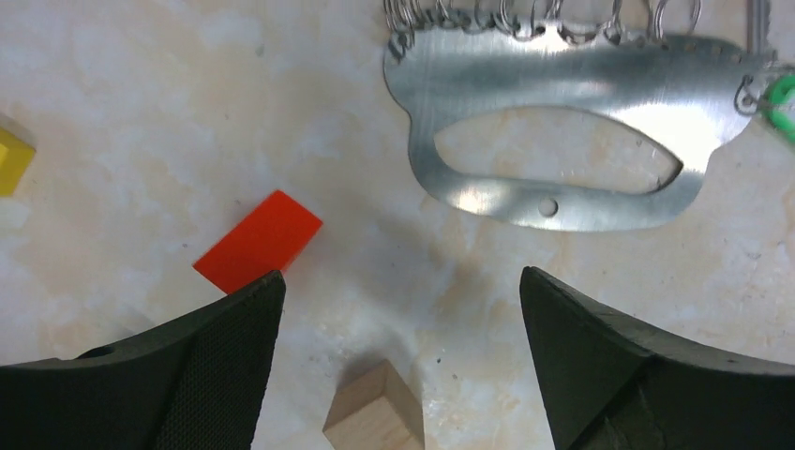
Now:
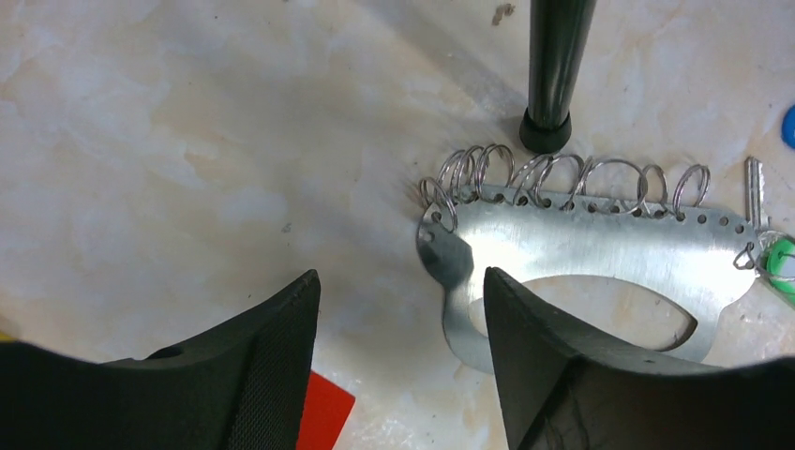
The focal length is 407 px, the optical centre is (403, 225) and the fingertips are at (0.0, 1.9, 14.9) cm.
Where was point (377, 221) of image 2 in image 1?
[345, 46]
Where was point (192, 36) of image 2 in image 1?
out of view
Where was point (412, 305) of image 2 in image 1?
[379, 132]
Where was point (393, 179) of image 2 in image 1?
[360, 3]
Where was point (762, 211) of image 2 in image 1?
[765, 42]
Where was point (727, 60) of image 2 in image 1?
out of view
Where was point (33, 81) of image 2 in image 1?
out of view
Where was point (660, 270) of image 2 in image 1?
[643, 105]
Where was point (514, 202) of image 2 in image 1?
[482, 26]
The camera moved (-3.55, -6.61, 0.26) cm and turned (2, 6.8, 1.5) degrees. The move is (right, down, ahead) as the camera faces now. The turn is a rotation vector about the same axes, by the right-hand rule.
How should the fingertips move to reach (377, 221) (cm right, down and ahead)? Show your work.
In image 1: (345, 46)
Lens distortion: small
Corrected for the turn = (345, 46) rotated by (-2, -6.8, -1.5) degrees = (291, 61)
Shift in y = 61 - 221 = -160 px
Pixels from centre = 61 - 225 = -164 px
Depth = (focal length · move down - pixels from centre · move ahead) / shift = (407 · (-6.61) - (-164) · 0.26) / (-160) = (-2690.27 - (-42.64)) / (-160) = -2647.63 / (-160) = 16.5 cm
Right of the camera = (x - centre x) · depth / focal length = (377 - 403) · 16.5 / 407 = -1.1 cm
Down from the camera = (y - centre y) · depth / focal length = (221 - 225) · 16.5 / 407 = -0.2 cm
From the fingertips = (right, down, depth) - fingertips = (-1.1, -0.2, 16.5) - (0.0, 1.9, 14.9) = (-1.1, -2.1, 1.6) cm
If I closed now, would that point be between the fingertips? no
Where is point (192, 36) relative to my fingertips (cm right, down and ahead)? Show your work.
In image 1: out of view, so can't triangulate
Depth by eye ≈ 14.9 cm
Right of the camera ≈ -7.9 cm
Down from the camera ≈ -7.0 cm
From the fingertips = (right, down, depth) - fingertips = (-7.9, -7.0, 14.9) - (0.0, 1.9, 14.9) = (-7.9, -8.9, 0.0) cm
If I closed now, would that point be between the fingertips? no
